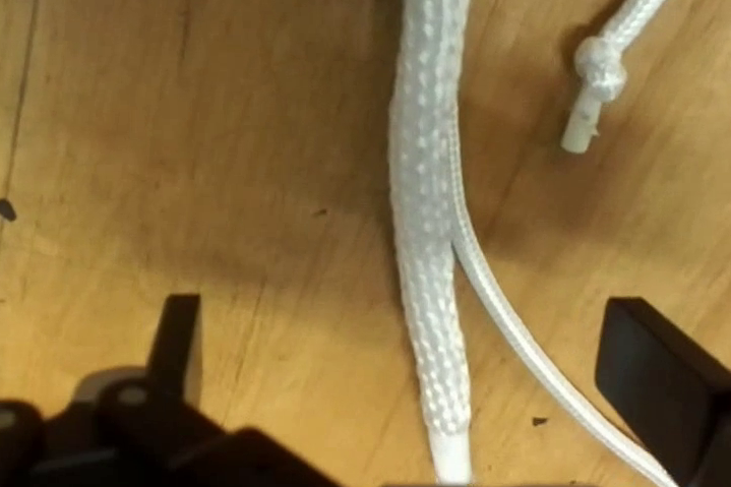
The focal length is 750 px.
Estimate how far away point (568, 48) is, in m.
0.173
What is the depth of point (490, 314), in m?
0.206
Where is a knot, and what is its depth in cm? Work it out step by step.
Location: (600, 69)
Endpoints: (595, 37), (605, 101)
Apparent size = √((605 − 595)² + (101 − 37)²) = 65 px
Physical size ≈ 1.5 cm
Depth = focal length × physical size ÷ apparent size = 750 × 1.5 ÷ 65 = 17.3 cm
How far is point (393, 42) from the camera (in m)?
0.174
